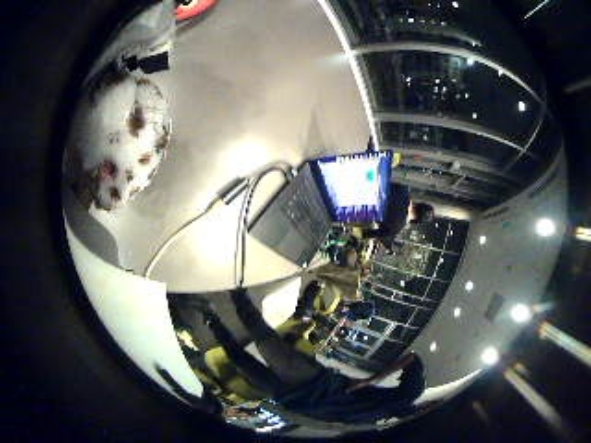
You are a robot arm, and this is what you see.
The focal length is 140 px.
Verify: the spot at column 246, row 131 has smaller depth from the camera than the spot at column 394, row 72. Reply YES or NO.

YES.

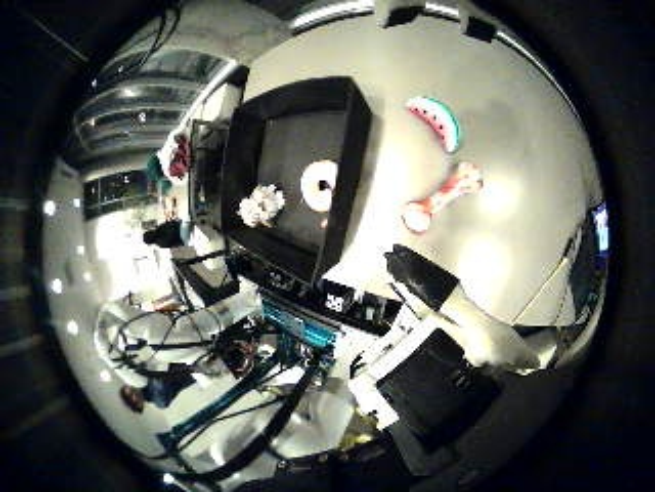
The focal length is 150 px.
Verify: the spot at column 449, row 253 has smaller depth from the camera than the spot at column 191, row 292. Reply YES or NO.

YES.

